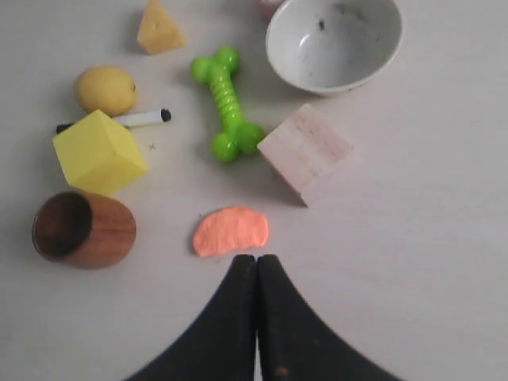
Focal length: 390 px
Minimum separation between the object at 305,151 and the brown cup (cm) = 15.1
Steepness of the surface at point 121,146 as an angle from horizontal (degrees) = 88
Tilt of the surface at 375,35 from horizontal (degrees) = 57
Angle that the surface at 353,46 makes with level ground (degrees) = 12
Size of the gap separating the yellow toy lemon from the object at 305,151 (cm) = 18.5
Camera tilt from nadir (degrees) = 23
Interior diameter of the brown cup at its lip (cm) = 6.4
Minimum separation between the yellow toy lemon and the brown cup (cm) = 10.8
